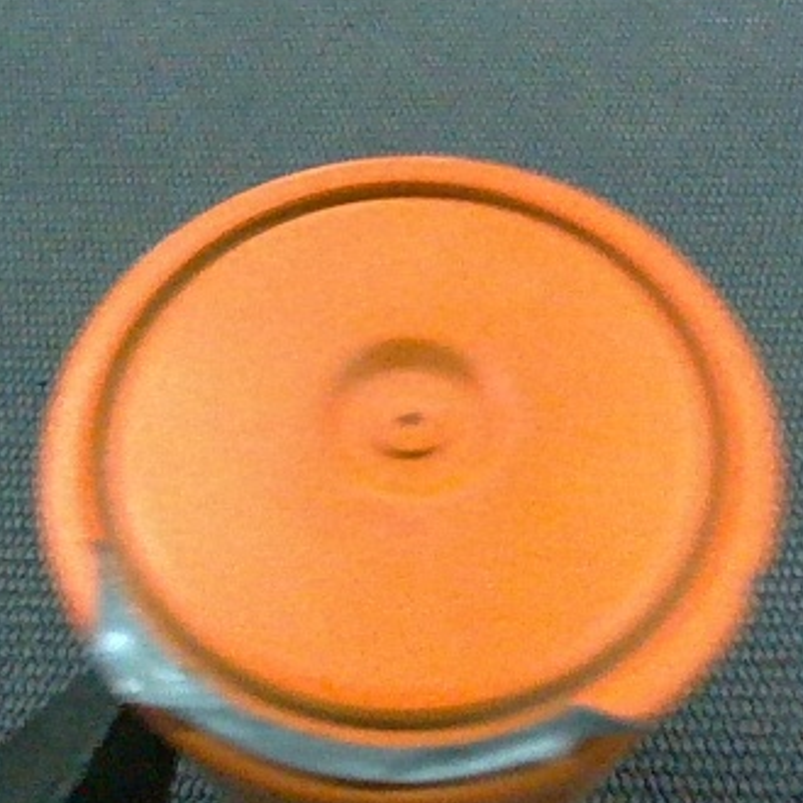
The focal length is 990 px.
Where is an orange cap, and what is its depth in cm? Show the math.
Pixel: (413, 440)
Edge pixels: (41, 473), (774, 422)
Size in the image = sqrt((774 - 41)^2 + (473 - 422)^2) = 735 px
True size ≈ 4.7 cm
Depth = focal length * true size / size in the image = 990 * 4.7 / 735 = 6.3 cm
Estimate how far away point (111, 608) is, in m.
0.064
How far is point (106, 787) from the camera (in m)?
0.077
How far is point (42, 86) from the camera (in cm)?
20.0
